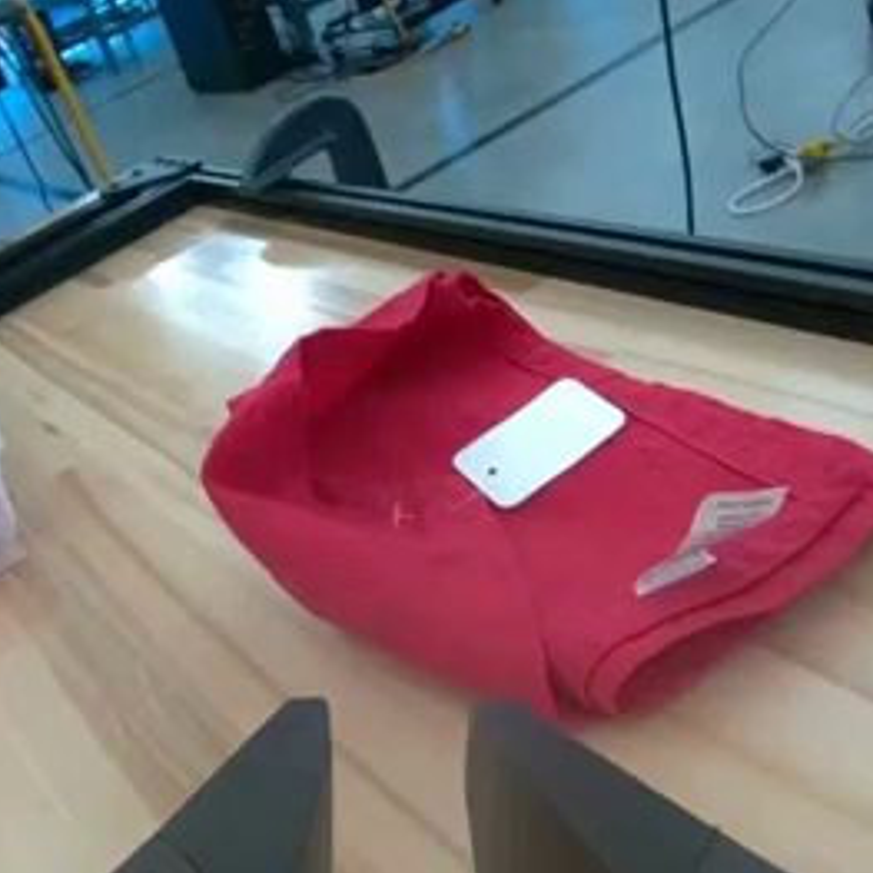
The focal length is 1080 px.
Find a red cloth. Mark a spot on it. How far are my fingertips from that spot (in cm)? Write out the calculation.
Where the fingertips would meet: pixel (412, 733), depth ≈ 10.9 cm
Red cloth: pixel (476, 585), depth ≈ 29.1 cm
Forward = object depth − fingertip depth = 29.1 − 10.9 = 18.2 cm
Right of the fingertips ≈ 3.5 cm
Down from the fingertips ≈ -0.9 cm
Total distance = √(forward² + right² + down²) = √(18.2² + 3.5² + (-0.9)²) = 18.6 cm
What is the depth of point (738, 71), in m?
3.046
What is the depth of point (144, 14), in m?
6.172
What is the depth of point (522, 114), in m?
3.468
